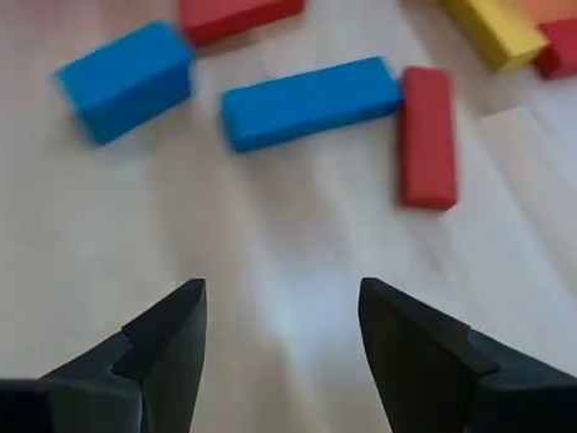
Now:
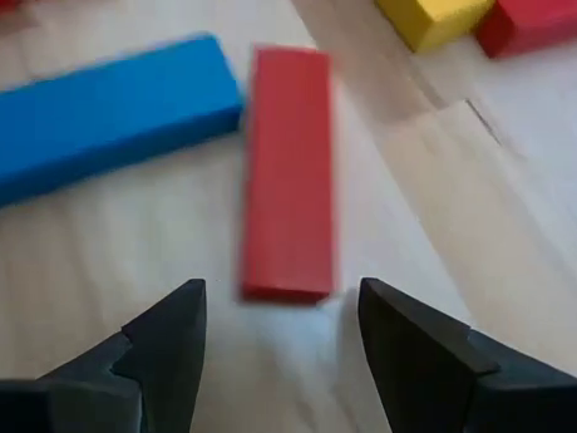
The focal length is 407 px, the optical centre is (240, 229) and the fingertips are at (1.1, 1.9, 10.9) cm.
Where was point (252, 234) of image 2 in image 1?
[411, 169]
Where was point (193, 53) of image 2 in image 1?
[370, 66]
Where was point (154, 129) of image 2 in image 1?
[354, 110]
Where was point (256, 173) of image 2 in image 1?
[409, 136]
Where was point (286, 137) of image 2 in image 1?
[428, 119]
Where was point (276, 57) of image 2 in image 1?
[420, 72]
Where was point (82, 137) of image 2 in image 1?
[315, 112]
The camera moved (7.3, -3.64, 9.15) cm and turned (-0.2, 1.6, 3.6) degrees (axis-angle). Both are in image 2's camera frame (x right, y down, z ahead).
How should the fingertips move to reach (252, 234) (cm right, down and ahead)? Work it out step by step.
Match in image 1: (411, 169)
Lens distortion: small
Without the rotation = (411, 169) rotated by (0.2, -1.6, -3.6) degrees = (394, 158)
Parallax in x = 394 − 252 = 142 px
Pixels from centre = 394 − 240 = 154 px
Depth = (focal length × move right − pixels from centre × move ahead) ÷ parallax = (407 × 7.3 − 154 × 9.15) ÷ 142 = (2971.1 − 1409.1) ÷ 142 = 1562 ÷ 142 = 11.0 cm
Right of the camera = (x − centre x) × depth ÷ focal length = (252 − 240) × 11.0 ÷ 407 = 0.3 cm
Down from the camera = (y − centre y) × depth ÷ focal length = (234 − 229) × 11.0 ÷ 407 = 0.1 cm
From the fingertips = (right, down, depth) − fingertips = (0.3, 0.1, 11.0) − (1.1, 1.9, 10.9) = (-0.8, -1.8, 0.1) cm
Would the fingertips close on that exact spot? maybe
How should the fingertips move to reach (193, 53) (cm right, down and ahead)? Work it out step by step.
Match in image 1: (370, 66)
Lens distortion: small
Without the rotation = (370, 66) rotated by (0.2, -1.6, -3.6) degrees = (347, 58)
Parallax in x = 347 − 193 = 154 px
Pixels from centre = 347 − 240 = 107 px
Depth = (focal length × move right − pixels from centre × move ahead) ÷ parallax = (407 × 7.3 − 107 × 9.15) ÷ 154 = (2971.1 − 979.05) ÷ 154 = 1992.05 ÷ 154 = 12.9 cm
Right of the camera = (x − centre x) × depth ÷ focal length = (193 − 240) × 12.9 ÷ 407 = -1.5 cm
Down from the camera = (y − centre y) × depth ÷ focal length = (53 − 229) × 12.9 ÷ 407 = -5.6 cm
From the fingertips = (right, down, depth) − fingertips = (-1.5, -5.6, 12.9) − (1.1, 1.9, 10.9) = (-2.6, -7.5, 2.0) cm
Would the fingertips close on that exact spot? no
